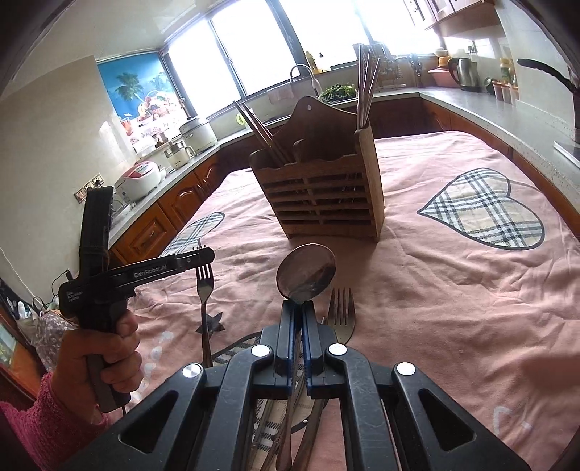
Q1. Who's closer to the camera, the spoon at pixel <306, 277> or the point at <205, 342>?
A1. The spoon at pixel <306, 277>.

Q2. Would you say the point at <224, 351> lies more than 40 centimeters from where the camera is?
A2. No.

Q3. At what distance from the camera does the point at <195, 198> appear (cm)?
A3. About 130.6 centimeters.

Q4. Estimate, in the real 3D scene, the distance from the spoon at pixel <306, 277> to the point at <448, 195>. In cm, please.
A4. About 28.7 centimeters.

